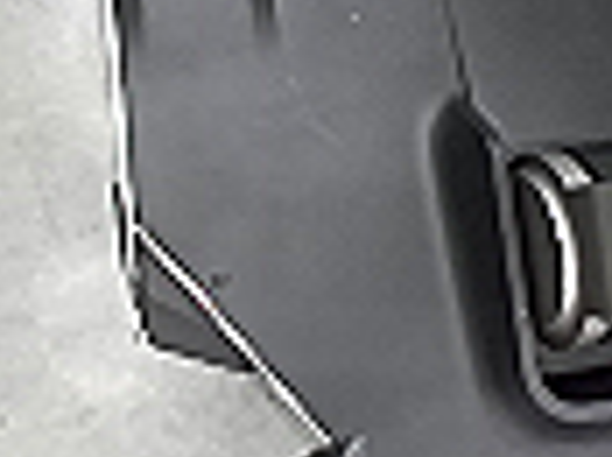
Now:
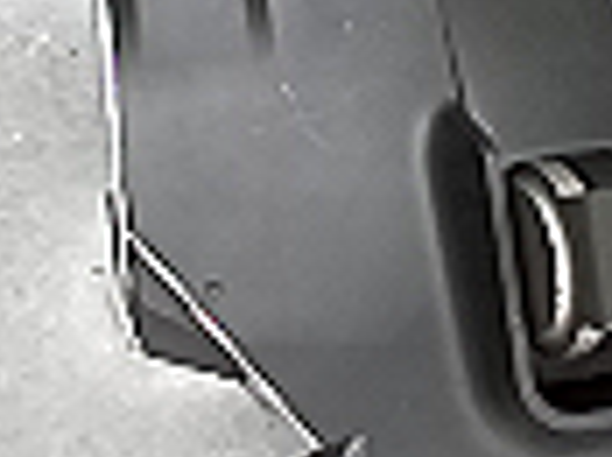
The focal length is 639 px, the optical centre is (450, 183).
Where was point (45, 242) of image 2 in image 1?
[52, 235]
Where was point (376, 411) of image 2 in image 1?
[382, 404]
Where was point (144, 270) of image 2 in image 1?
[151, 263]
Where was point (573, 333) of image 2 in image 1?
[580, 324]
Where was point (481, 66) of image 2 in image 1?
[487, 59]
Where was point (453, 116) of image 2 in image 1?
[460, 109]
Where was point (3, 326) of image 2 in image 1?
[11, 319]
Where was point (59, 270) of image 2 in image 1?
[66, 263]
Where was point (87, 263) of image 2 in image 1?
[94, 256]
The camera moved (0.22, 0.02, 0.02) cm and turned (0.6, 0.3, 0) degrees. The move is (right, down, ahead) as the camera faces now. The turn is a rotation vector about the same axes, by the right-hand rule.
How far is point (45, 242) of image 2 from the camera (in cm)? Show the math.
Match in image 1: (52, 235)
Lens distortion: small
With the camera's turn undone = (52, 235) rotated by (-0.6, -0.3, 0) degrees = (47, 242)
Disparity in x = 47 − 45 = 2 px, too small to triangulate
Estimated depth ≈ 65.2 cm
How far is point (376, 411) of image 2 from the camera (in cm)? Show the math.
Match in image 1: (382, 404)
Lens distortion: small
With the camera's turn undone = (382, 404) rotated by (-0.6, -0.3, 0) degrees = (378, 412)
Disparity in x = 378 − 376 = 2 px, too small to triangulate
Estimated depth ≈ 39.5 cm
